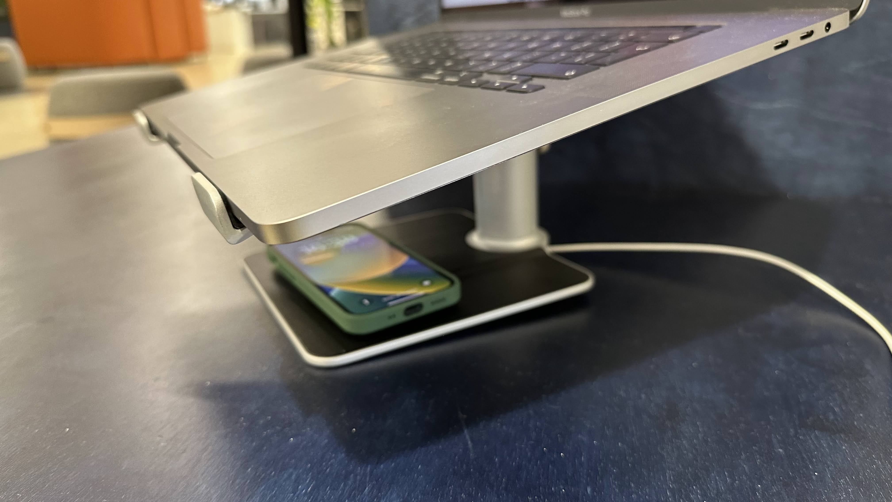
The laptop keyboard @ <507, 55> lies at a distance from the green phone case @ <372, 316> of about 18.7 centimeters.
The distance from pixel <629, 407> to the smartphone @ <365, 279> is 16.6 centimeters.
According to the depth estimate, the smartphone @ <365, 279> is 45.7 centimeters from the camera.
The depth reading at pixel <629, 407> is 37.0 centimeters.
